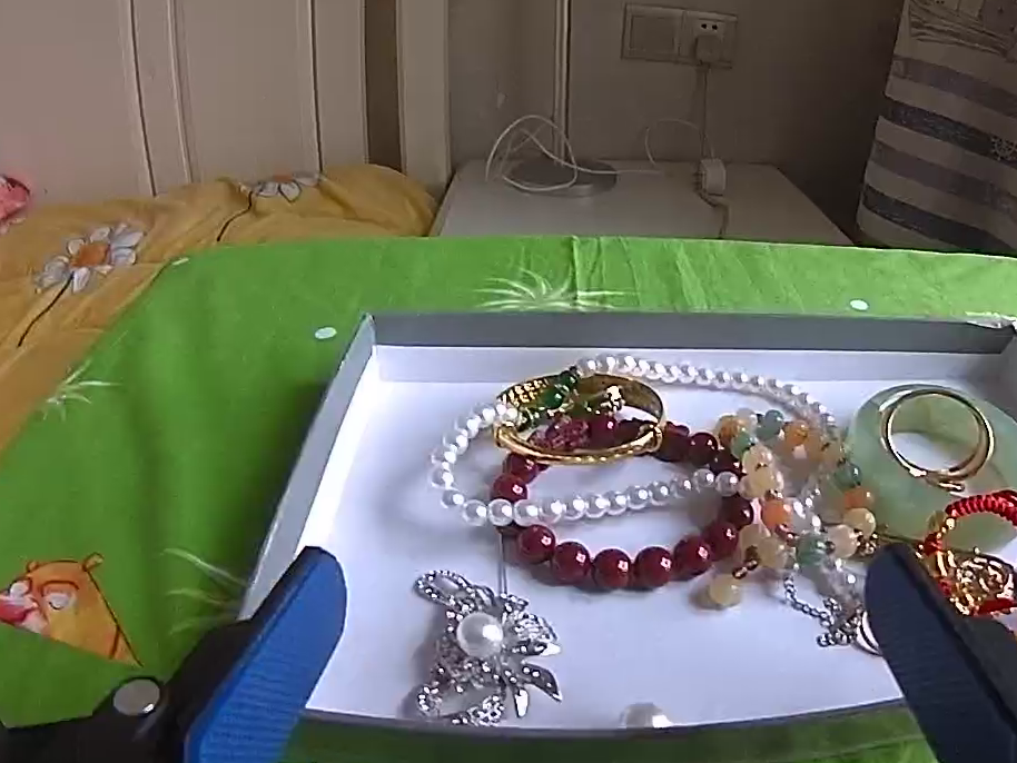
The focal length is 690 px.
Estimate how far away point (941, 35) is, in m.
0.695
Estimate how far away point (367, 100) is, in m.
0.934
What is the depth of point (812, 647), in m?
0.174
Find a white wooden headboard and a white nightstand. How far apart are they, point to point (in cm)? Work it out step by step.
White wooden headboard: pixel (105, 15), depth ≈ 77.0 cm
White nightstand: pixel (654, 206), depth ≈ 86.5 cm
Difference across the image ≈ 93.4 cm
Depth difference = 86.5 - 77.0 = 9.5 cm
Distance = √(difference across the image² + depth difference²) = √(93.4² + 9.5²) = 93.9 cm
